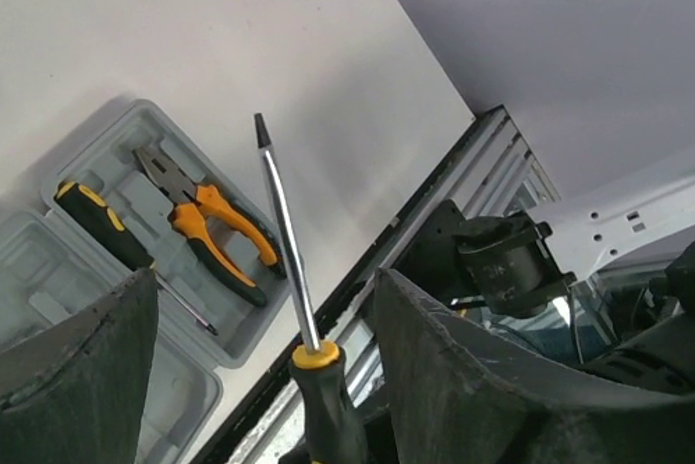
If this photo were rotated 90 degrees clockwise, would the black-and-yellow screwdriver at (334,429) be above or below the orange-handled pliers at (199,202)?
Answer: below
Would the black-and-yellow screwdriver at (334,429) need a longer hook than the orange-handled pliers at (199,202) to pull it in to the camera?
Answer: no
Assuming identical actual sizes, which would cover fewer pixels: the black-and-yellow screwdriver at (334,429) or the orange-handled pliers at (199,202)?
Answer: the orange-handled pliers
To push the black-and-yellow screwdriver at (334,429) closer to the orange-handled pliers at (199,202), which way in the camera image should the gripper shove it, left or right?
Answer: left
